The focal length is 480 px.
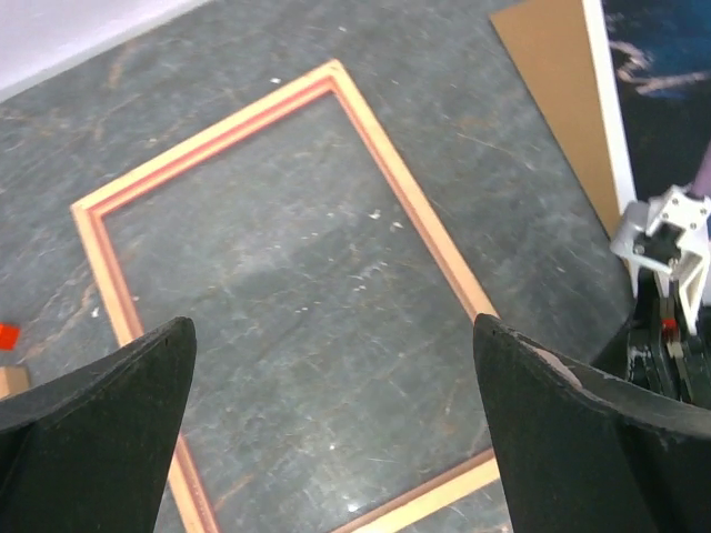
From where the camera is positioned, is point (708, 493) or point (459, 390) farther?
point (459, 390)

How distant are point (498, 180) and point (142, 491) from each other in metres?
0.443

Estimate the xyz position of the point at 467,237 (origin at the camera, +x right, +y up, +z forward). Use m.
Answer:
(0.108, 0.029, 0.473)

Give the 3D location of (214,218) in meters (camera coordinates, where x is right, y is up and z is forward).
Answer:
(-0.151, 0.052, 0.511)

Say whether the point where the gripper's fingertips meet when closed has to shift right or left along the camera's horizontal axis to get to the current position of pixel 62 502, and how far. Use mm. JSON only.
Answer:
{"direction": "left", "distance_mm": 40}

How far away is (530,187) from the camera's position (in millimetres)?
477

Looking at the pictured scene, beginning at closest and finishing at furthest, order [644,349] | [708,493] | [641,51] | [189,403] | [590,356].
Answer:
[708,493], [644,349], [590,356], [189,403], [641,51]

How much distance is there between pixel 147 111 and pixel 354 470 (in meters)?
0.458

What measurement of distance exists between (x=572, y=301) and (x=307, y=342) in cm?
25.0

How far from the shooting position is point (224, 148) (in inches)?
20.84

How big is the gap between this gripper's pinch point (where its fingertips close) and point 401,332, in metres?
0.315

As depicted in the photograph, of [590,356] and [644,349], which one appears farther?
[590,356]

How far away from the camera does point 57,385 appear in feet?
0.298

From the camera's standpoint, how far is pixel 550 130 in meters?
0.489

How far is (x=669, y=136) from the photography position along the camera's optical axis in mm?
469

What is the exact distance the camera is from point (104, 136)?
555 mm

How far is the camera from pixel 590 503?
0.081 m

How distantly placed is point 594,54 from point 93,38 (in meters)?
0.586

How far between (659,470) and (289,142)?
49.8cm

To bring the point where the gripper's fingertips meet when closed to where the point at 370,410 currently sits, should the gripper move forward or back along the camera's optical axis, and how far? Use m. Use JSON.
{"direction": "forward", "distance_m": 0.294}

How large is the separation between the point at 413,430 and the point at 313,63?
0.406 metres

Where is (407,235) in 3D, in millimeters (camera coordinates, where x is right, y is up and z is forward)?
(51, 30, 480)

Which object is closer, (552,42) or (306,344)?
(306,344)

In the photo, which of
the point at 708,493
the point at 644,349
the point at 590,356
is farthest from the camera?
the point at 590,356

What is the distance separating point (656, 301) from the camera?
12.22 inches

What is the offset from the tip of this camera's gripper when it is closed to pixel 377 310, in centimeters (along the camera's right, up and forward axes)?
(2.8, -2.3, 31.6)

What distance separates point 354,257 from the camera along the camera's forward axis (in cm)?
48.1
